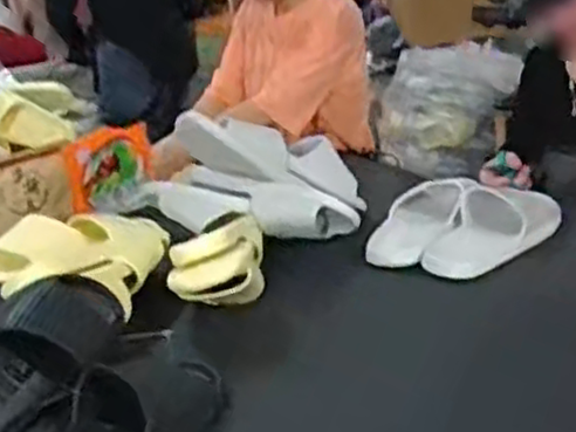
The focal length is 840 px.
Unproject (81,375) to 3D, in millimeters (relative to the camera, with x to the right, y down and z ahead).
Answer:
(-199, 154, 822)

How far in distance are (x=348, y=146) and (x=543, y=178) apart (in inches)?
21.24

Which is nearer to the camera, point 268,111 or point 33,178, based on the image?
point 33,178

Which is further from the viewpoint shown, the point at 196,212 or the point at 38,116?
the point at 38,116

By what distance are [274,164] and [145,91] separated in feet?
5.267

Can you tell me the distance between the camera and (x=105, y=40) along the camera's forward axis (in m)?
2.598

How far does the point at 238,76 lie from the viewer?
6.408 ft

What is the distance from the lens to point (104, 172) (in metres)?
1.422

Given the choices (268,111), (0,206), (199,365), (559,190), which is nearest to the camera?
(199,365)

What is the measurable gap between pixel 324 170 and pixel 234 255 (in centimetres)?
24.0

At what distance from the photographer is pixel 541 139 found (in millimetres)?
1468

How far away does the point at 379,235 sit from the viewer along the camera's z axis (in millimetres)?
1155

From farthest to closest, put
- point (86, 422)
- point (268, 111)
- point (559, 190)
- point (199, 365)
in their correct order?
point (268, 111)
point (559, 190)
point (199, 365)
point (86, 422)

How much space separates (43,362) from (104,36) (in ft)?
6.349

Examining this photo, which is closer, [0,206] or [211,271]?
[211,271]

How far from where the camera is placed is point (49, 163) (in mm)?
1322

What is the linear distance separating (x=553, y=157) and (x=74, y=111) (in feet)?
4.113

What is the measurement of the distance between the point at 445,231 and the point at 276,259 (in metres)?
0.252

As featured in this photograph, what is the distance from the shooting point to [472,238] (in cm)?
110.8

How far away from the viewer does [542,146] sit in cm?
146.3

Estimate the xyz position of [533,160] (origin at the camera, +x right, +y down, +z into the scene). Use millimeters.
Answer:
(438, -98, 1482)

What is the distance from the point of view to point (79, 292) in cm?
88.5

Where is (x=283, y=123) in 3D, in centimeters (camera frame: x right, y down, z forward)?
(-0.7, -19.2, 177.0)
